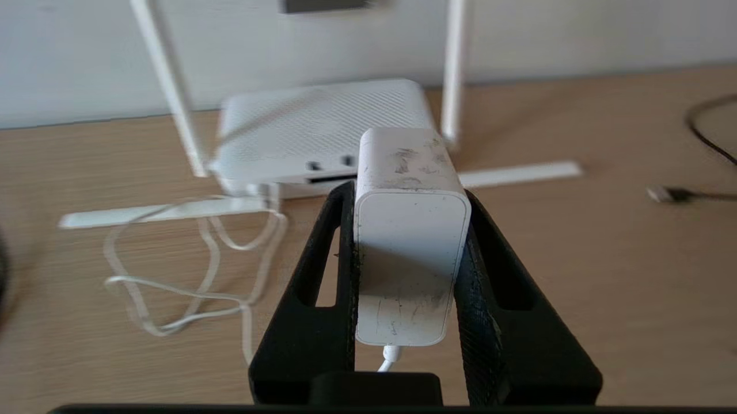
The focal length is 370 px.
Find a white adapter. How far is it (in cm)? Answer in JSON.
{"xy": [413, 206], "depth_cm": 9.2}
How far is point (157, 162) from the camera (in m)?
0.369
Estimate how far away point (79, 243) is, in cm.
32.2
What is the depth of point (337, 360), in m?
0.066
